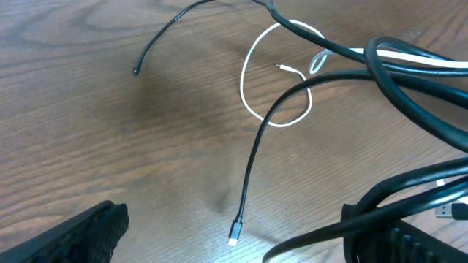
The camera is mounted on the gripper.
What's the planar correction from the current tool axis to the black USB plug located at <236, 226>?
0.1cm right / 16.1cm down
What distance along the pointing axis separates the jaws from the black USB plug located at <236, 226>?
14.0cm
